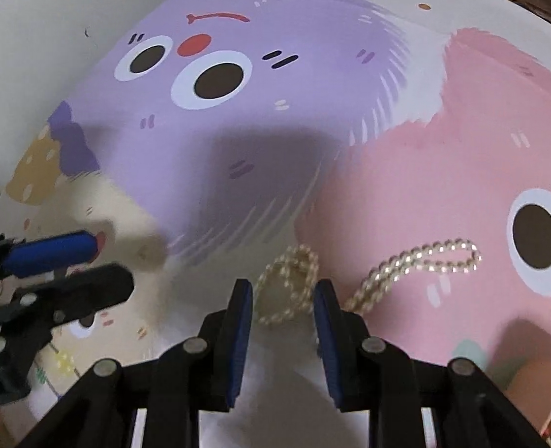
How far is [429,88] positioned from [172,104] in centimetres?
19.2

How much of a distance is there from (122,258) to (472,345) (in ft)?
0.69

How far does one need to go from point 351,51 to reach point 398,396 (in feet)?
0.74

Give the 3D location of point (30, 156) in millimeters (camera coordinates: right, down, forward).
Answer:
(-263, -67, 236)

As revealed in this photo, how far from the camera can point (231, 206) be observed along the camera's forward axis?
17.1 centimetres

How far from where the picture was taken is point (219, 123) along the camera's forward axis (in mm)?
195

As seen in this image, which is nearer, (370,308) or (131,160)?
(370,308)

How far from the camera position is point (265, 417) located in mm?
129

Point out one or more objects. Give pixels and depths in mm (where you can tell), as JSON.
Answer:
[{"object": "cartoon tablecloth", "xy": [281, 116], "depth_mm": 187}, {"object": "pearl necklace", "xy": [375, 285]}]

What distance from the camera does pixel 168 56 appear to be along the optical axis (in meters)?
0.24

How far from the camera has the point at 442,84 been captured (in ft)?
0.58

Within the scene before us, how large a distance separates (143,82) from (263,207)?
173 mm

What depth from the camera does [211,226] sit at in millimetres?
169

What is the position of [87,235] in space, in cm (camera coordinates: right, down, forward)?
(-10.8, 0.8, 15.0)

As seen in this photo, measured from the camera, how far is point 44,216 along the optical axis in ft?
0.66

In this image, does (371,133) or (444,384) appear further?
(371,133)

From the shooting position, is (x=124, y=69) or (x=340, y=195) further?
(x=124, y=69)

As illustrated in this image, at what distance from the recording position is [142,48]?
0.25 metres
